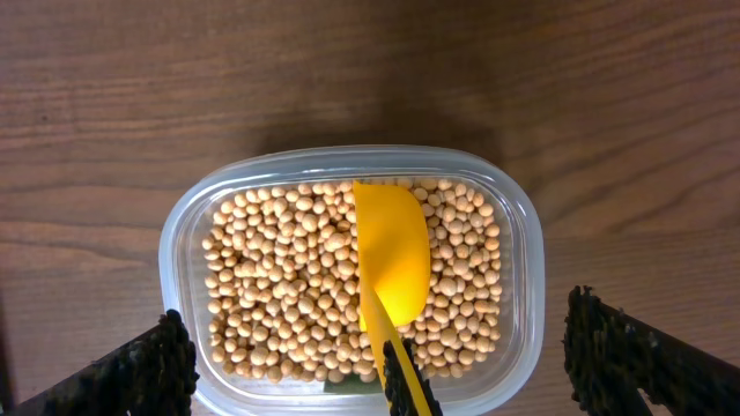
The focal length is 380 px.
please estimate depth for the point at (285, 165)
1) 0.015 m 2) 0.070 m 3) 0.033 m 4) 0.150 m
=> 4)
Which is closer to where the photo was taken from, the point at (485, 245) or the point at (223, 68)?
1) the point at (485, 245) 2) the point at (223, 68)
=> 1)
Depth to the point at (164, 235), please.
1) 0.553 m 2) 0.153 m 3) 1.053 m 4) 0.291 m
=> 2)
